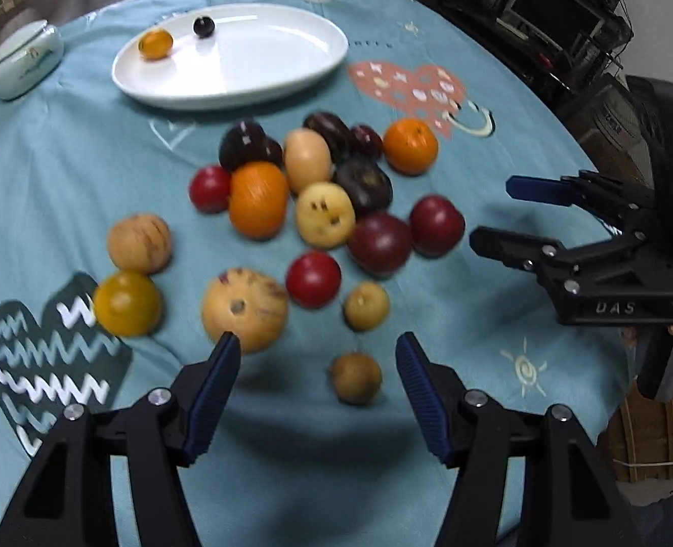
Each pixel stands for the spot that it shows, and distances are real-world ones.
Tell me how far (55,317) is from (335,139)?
23.1 centimetres

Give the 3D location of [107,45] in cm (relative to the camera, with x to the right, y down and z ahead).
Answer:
(-32.5, -32.6, 26.1)

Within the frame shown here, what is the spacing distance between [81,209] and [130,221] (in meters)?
0.081

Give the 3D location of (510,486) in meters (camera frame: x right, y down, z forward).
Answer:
(0.124, 0.150, 0.154)

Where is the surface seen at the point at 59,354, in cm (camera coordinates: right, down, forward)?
(-17.2, 5.5, 13.3)

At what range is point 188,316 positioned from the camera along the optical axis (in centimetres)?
16.5

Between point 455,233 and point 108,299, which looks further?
point 455,233

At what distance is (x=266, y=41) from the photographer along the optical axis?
28.7cm

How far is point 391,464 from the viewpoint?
0.497 ft

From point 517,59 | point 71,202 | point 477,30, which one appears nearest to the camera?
point 71,202

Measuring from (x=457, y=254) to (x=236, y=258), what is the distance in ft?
0.510

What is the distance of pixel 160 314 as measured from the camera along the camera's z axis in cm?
15.4

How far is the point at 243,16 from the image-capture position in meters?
0.293

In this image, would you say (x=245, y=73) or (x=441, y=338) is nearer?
(x=441, y=338)

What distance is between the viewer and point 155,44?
22.5cm

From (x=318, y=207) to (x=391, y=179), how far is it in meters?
0.089

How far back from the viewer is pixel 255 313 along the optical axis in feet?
0.480

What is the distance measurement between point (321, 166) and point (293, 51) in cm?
20.3

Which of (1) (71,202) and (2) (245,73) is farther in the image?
(2) (245,73)

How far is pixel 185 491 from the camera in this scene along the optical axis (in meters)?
0.124

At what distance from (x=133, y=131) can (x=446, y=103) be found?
32.1 centimetres

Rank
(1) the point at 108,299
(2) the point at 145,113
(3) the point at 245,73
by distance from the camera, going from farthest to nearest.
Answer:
(3) the point at 245,73
(2) the point at 145,113
(1) the point at 108,299

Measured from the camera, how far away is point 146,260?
15.0 centimetres
